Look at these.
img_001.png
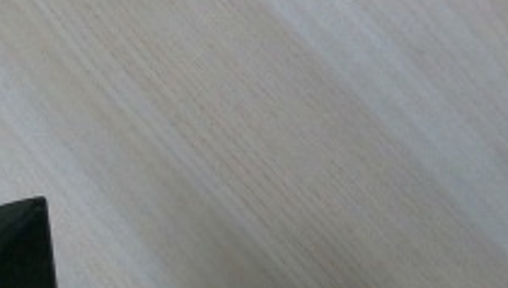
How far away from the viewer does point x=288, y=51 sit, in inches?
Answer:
6.1
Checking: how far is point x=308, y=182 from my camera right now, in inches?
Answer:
5.8
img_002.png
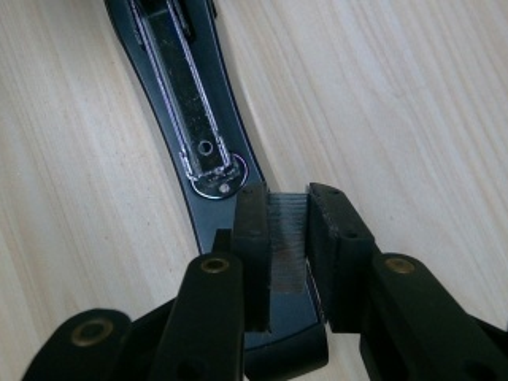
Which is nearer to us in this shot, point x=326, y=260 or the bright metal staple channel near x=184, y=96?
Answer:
point x=326, y=260
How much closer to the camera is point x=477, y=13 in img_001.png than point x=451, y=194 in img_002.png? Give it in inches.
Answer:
1.0
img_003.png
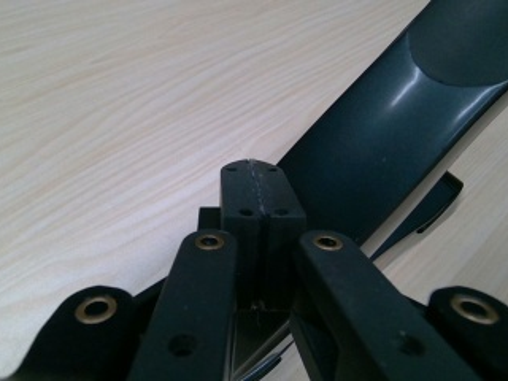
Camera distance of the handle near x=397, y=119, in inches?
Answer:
4.0
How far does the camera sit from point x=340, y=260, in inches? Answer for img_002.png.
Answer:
3.0
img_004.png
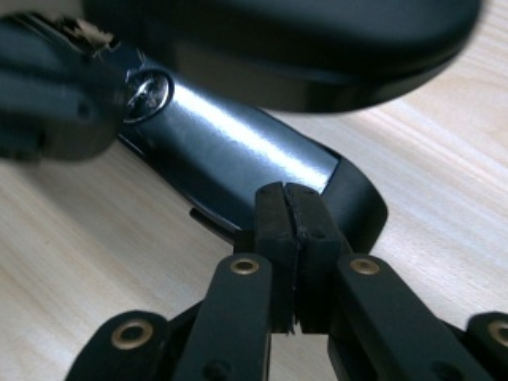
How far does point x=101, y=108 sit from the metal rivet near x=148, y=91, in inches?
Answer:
2.4
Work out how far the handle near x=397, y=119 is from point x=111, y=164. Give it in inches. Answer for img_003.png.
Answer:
7.8
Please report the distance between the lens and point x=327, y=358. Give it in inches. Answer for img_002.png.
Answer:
6.7
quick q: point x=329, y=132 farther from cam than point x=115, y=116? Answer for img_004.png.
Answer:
yes
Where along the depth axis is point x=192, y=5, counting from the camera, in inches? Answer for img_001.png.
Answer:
6.3
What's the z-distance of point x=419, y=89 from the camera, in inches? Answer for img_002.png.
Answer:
7.2
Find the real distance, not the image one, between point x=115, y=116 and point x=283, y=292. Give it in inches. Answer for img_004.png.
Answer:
2.3
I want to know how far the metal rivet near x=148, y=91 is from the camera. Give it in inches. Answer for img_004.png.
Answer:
5.4
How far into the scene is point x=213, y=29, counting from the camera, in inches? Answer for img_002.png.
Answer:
6.7
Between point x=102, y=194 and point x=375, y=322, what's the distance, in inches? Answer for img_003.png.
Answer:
8.2
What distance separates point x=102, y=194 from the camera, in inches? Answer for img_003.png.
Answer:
8.8
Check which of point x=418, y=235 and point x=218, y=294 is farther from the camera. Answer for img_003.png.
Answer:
point x=418, y=235
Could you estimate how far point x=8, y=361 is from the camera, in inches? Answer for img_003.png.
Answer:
6.4
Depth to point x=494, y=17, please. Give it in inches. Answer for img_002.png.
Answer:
7.2
